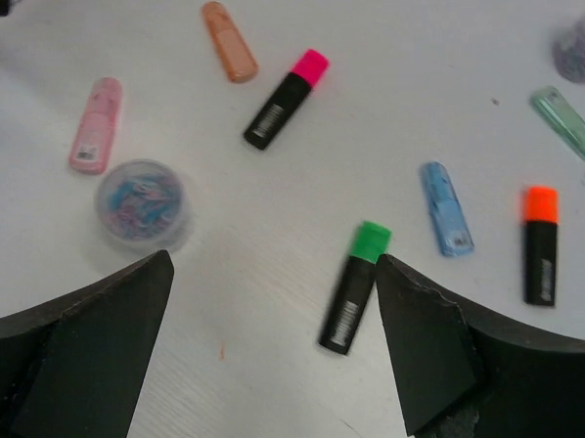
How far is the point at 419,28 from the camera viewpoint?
0.388 m

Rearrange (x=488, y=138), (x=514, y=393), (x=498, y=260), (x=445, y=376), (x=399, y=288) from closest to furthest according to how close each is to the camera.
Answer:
(x=514, y=393) < (x=445, y=376) < (x=399, y=288) < (x=498, y=260) < (x=488, y=138)

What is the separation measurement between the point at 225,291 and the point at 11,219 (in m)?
0.174

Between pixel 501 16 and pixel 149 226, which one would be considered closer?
pixel 149 226

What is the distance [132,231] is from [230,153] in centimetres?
11.1

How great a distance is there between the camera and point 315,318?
29.9 centimetres

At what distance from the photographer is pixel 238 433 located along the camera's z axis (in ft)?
0.887

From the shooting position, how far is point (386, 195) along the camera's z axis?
334 mm

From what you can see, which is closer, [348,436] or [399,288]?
[399,288]

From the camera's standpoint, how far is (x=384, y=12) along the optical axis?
388 millimetres

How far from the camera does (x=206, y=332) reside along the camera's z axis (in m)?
0.286

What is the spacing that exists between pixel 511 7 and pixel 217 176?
0.368 m

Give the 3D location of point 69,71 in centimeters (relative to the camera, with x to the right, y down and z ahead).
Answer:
(-19.3, -12.8, 32.7)

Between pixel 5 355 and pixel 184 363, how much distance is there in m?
0.233

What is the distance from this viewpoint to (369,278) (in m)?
0.298

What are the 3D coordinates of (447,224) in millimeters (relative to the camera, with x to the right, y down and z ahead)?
(130, 5, 321)

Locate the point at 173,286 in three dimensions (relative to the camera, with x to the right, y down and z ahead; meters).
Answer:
(-0.091, 0.052, 0.291)

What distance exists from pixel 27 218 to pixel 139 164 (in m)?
0.106

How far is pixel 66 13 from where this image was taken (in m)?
0.342

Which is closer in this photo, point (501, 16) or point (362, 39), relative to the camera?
point (362, 39)

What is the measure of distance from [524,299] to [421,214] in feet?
0.371

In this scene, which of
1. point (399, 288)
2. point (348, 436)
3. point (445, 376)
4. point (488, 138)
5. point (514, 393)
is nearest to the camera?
point (514, 393)

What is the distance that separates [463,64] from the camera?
1.258ft
